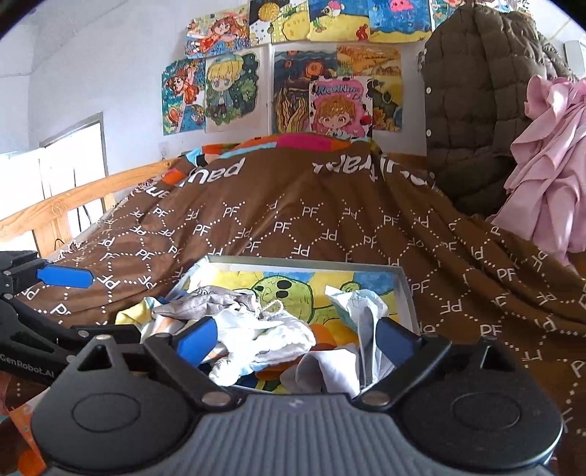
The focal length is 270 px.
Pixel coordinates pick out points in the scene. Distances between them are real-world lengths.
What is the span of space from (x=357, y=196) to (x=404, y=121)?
61.7cm

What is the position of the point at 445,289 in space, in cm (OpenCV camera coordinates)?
(22.6, 5.3, 36.8)

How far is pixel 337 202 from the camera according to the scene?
568 millimetres

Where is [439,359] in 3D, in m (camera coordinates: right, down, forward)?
(0.042, 0.031, 0.069)

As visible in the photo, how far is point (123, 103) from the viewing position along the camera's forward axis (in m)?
1.082

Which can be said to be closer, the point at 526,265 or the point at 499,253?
the point at 526,265

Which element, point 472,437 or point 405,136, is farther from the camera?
point 405,136

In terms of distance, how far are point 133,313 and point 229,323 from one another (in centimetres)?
16.1

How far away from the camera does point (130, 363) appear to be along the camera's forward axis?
0.072 meters

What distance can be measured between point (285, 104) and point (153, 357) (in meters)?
1.117

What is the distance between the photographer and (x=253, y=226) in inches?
21.78

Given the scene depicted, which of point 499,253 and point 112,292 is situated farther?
point 112,292

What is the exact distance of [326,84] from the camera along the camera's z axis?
92.0cm

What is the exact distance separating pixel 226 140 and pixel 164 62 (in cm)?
56.9

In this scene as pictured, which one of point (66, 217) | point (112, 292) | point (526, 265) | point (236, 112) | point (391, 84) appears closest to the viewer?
point (526, 265)

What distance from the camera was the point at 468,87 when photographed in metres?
0.508

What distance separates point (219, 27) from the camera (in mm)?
861

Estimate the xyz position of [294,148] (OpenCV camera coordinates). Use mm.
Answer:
(-6, -285, 693)

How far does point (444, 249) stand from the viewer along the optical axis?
0.400 meters

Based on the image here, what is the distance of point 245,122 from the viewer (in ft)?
3.431

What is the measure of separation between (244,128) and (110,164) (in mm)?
886

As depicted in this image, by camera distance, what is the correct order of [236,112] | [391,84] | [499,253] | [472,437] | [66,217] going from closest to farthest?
[472,437] → [499,253] → [66,217] → [391,84] → [236,112]

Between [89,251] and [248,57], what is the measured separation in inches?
38.64
